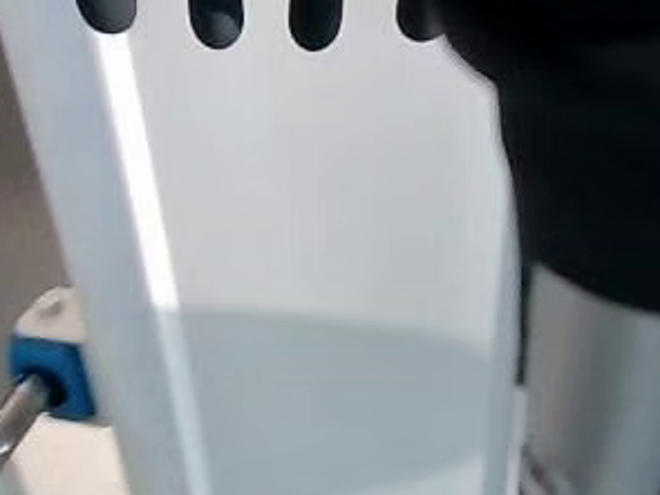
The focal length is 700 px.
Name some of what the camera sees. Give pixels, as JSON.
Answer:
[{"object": "blue fitting", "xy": [52, 372]}, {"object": "white panel", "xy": [296, 431]}]

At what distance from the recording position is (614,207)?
0.063m

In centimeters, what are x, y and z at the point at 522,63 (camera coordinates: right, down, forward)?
(1.6, -1.6, 6.2)

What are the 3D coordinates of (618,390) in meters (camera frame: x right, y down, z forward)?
(0.029, 0.015, 0.072)

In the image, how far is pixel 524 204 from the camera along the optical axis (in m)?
0.071

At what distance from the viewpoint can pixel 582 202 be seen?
6.5 cm

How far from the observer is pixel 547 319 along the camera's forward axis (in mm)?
75

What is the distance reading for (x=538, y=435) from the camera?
8.3 centimetres

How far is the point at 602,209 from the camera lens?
64mm

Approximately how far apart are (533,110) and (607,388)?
30 mm

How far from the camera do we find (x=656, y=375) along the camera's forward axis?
70 mm

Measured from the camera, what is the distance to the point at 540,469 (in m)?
0.084
